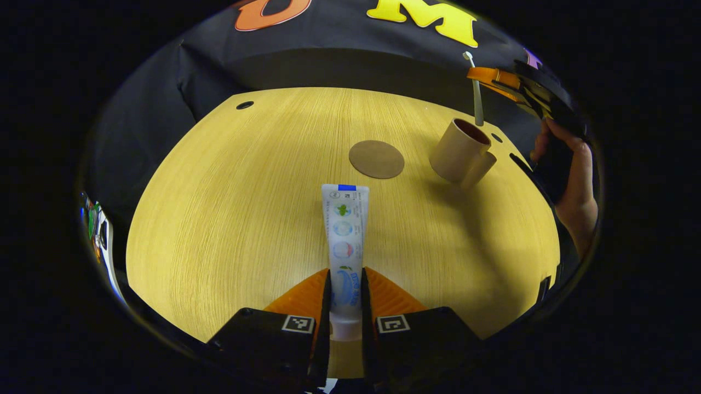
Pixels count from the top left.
Is the brown coaster at (375, 157) less than 200 millimetres wide?
=> yes
Keeping the white toothpaste tube at (344, 197) where it is, which way must the tan cup at (461, 159) be moved to reach it, right or left?
=> left
The brown coaster at (375, 157) is fixed in place. Closer to the camera or farther from it: which way does the white toothpaste tube at (344, 197) have to go to reach it?
=> farther
Measured from the camera, is the tan cup at (461, 159) farther or closer than the white toothpaste tube at (344, 197)?
=> farther
